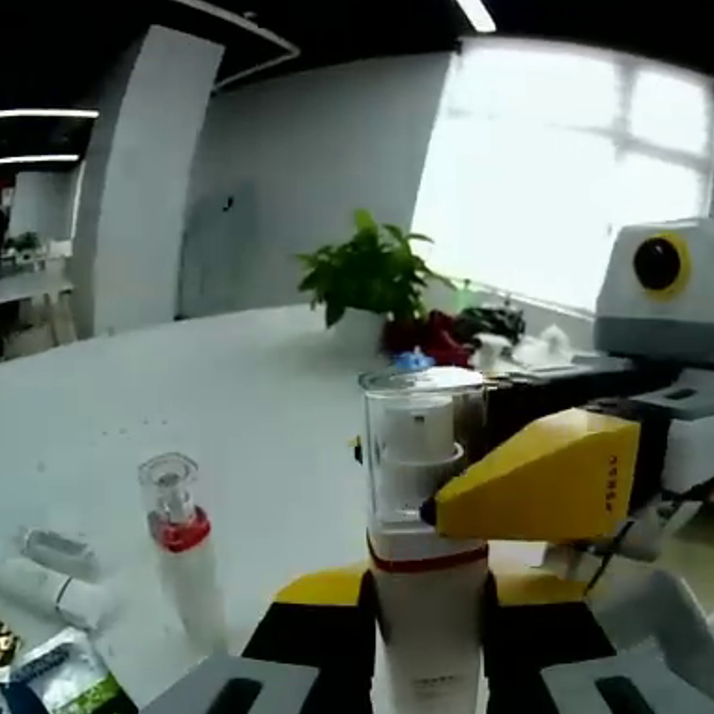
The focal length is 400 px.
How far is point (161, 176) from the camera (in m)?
1.942
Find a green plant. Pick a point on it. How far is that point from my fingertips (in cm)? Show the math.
Where the fingertips would meet: at (407, 551), depth ≈ 12.4 cm
Green plant: at (374, 273), depth ≈ 95.8 cm
Forward = object depth - fingertip depth = 95.8 - 12.4 = 83.4 cm
Right of the fingertips ≈ -10.0 cm
Down from the fingertips ≈ -36.6 cm
Distance = √(forward² + right² + down²) = √(83.4² + (-10.0)² + (-36.6)²) = 91.6 cm
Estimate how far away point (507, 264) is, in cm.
219.3
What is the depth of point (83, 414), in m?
0.497
